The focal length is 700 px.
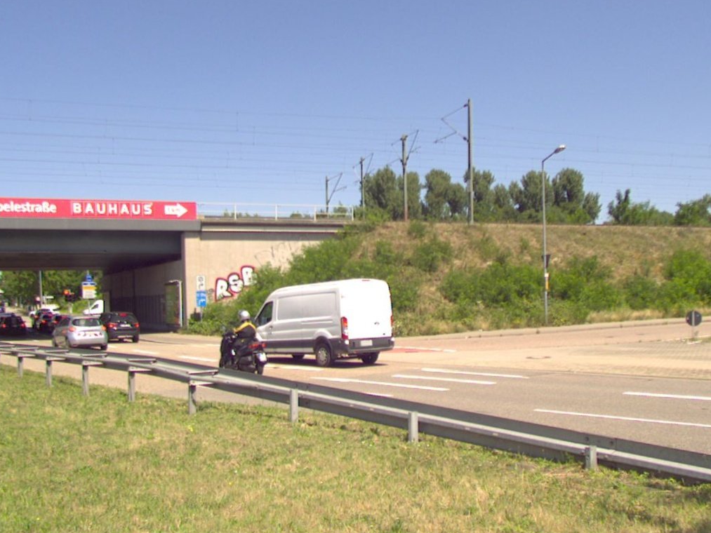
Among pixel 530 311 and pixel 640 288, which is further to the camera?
pixel 640 288

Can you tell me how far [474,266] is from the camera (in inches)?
1666

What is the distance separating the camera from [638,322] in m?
37.3

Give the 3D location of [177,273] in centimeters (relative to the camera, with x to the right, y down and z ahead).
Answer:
(-1120, 45, 4378)

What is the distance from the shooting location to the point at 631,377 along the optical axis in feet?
53.5

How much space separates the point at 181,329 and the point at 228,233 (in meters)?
6.37

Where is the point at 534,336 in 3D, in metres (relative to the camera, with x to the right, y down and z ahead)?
(8.41, 3.19, 32.94)

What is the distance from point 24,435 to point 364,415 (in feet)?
13.7

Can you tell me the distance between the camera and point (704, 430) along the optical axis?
8781mm

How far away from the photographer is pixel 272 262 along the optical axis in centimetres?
4407

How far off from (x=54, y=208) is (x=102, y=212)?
252cm

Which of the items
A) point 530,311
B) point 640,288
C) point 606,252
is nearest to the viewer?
point 530,311

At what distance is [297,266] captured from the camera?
41103mm

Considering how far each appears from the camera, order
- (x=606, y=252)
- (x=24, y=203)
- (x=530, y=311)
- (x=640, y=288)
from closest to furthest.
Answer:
1. (x=530, y=311)
2. (x=24, y=203)
3. (x=640, y=288)
4. (x=606, y=252)

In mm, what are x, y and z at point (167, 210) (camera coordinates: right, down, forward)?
(-11203, -3202, 41731)

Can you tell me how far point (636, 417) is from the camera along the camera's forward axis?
32.7ft

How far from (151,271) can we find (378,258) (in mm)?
18413

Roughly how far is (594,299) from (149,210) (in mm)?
26252

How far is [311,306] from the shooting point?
68.9ft

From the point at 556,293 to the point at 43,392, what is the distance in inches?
1289

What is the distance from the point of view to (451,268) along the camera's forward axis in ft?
137

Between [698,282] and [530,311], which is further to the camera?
[698,282]
